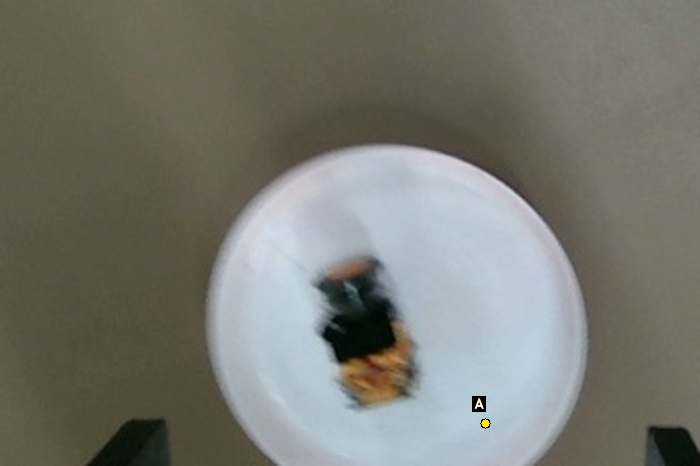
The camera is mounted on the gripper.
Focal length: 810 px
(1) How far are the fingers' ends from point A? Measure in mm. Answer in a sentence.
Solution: Point A is 251 mm away.
